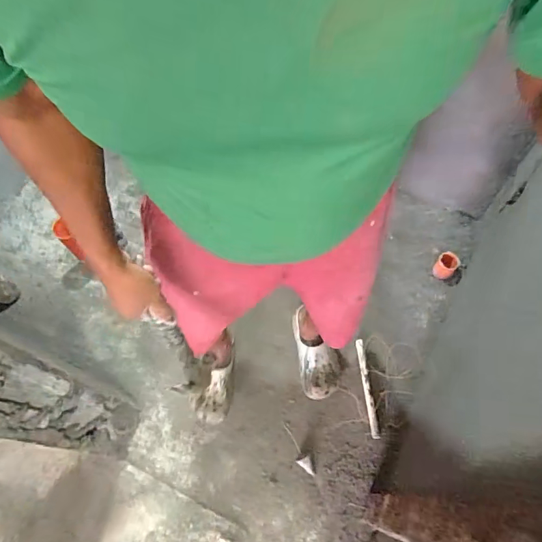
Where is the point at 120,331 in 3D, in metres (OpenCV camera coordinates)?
(-0.504, 0.201, 1.409)

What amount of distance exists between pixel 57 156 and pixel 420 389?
1187mm

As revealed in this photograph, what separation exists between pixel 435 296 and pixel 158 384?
955 millimetres

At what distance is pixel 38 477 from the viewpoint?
1235mm

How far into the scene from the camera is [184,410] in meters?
1.278

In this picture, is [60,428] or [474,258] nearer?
[60,428]

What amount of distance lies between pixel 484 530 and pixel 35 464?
1250 millimetres

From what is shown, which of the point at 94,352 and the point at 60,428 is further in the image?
the point at 94,352

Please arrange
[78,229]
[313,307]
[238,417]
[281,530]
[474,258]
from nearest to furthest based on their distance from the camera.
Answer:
[78,229], [313,307], [281,530], [238,417], [474,258]

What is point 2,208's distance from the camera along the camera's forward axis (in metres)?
1.700

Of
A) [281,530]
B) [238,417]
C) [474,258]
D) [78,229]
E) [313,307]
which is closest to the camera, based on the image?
[78,229]

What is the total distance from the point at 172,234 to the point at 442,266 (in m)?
1.087

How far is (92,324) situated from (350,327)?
948mm

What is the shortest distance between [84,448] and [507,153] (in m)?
1.479

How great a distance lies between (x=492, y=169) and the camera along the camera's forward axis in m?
1.380

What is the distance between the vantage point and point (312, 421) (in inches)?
50.13

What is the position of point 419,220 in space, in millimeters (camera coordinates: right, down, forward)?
(563, -192, 1596)

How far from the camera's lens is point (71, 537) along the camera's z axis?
116.1cm

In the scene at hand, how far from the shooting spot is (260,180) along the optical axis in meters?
0.319

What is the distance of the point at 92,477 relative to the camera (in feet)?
4.034

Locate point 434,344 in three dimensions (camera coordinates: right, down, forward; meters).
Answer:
(0.524, 0.236, 1.345)

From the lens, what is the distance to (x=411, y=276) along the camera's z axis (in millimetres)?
1473

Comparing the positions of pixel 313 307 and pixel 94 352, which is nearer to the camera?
pixel 313 307
